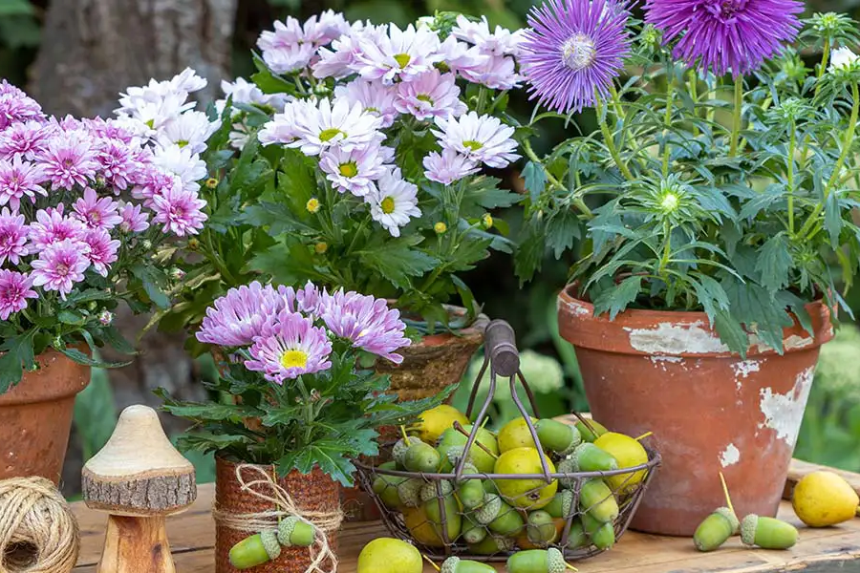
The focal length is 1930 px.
### Depth of the terracotta flower pot near (695, 406) from the viewer? Answer in mm.
Somewhere near 1201 mm.

### depth of the wire mesh basket
Answer in mm.
Estimated at 1122 mm.

### Checking: how far is the clay pot rim near (675, 317) from my camera right now? Answer in mm.
I'd estimate 1185 mm.

### What's the as-the-crow-flies distance from the pink chrysanthemum plant near (361, 161) to the terracotta flower pot near (695, 406)? Answer in mm.
About 262 mm apart.

### What's the camera depth reading for the pink chrysanthemum plant near (361, 161)? Answer in mm.
Estimated at 1143 mm.

